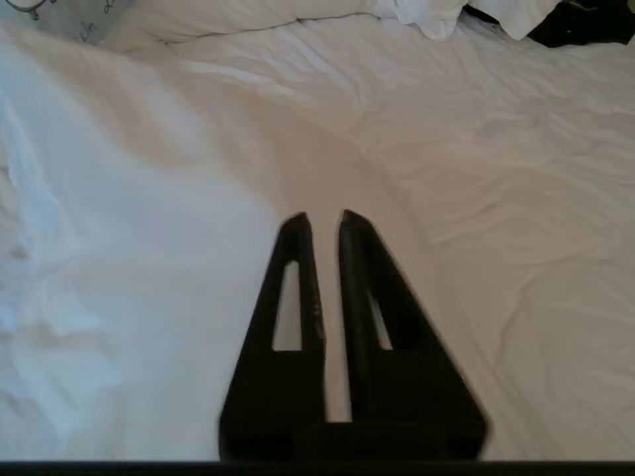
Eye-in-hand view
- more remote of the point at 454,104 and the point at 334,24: The point at 334,24.
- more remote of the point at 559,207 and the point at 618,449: The point at 559,207.
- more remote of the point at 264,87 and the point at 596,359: The point at 264,87.
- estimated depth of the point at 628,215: 26.1 in.
